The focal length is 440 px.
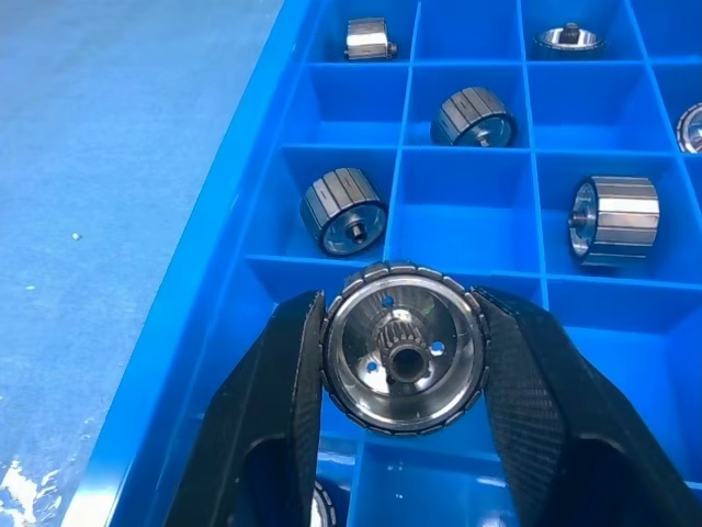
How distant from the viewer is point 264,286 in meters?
0.163

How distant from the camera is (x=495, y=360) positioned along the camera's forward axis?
0.090 metres

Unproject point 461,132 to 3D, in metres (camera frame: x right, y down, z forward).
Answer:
(0.047, -0.056, 0.186)

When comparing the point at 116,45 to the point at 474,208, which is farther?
the point at 116,45

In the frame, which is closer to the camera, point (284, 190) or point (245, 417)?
point (245, 417)

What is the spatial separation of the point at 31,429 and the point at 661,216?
0.267 m

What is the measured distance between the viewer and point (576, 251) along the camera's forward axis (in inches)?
6.73

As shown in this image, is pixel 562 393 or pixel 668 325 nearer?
pixel 562 393

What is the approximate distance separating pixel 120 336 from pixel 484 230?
17.2 cm

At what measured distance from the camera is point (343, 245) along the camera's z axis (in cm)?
17.8

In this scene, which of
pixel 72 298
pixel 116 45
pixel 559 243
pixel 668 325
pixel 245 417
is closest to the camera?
pixel 245 417

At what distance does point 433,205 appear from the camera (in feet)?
0.646

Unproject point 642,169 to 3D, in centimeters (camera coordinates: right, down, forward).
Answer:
(11.0, -3.5, 16.3)

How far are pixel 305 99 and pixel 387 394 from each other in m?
0.155

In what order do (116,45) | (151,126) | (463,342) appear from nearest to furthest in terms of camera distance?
(463,342)
(151,126)
(116,45)

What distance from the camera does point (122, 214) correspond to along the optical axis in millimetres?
244

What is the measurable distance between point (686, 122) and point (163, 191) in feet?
0.843

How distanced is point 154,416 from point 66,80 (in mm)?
334

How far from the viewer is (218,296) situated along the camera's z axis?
0.434ft

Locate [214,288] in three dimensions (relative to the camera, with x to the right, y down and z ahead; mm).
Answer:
(-41, 8, 130)

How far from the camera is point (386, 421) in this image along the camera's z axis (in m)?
0.096

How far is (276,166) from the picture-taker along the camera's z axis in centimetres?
17.8

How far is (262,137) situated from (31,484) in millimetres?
164
